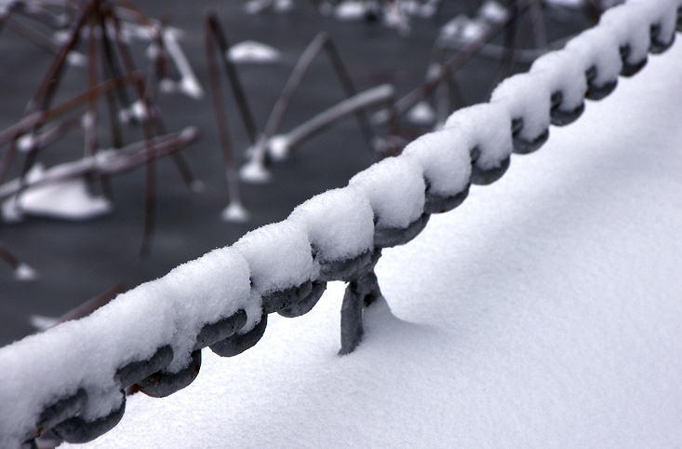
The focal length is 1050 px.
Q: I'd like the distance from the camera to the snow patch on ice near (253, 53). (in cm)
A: It's 255.7 cm away.
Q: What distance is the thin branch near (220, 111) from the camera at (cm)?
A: 229.4 cm.
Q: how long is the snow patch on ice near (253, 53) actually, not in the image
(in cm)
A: Around 12.9 cm long.
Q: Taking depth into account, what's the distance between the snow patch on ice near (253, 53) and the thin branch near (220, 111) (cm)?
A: Just about 31.7 cm.
